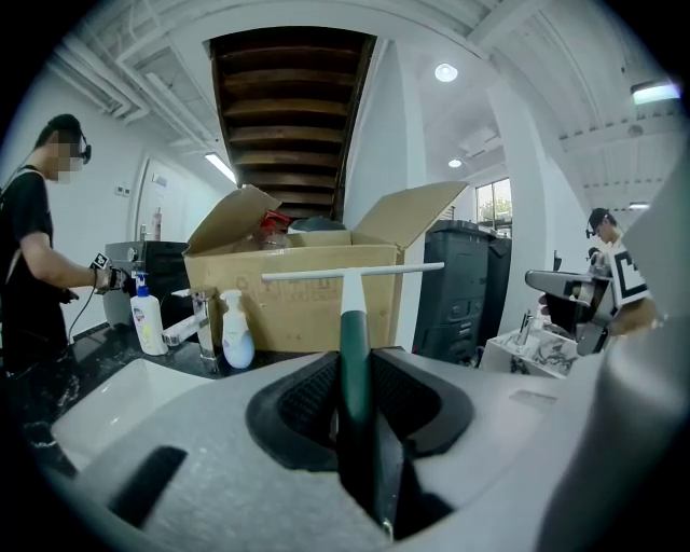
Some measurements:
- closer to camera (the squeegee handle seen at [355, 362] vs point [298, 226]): the squeegee handle seen at [355, 362]
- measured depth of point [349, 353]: 9.9 centimeters
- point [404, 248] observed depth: 35.0 centimeters
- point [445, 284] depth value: 78.3 centimeters
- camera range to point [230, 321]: 27.6 centimeters
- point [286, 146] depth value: 137.0 centimeters
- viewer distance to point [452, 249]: 76.8 centimeters
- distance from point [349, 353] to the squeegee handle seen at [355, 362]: 0.7 centimeters
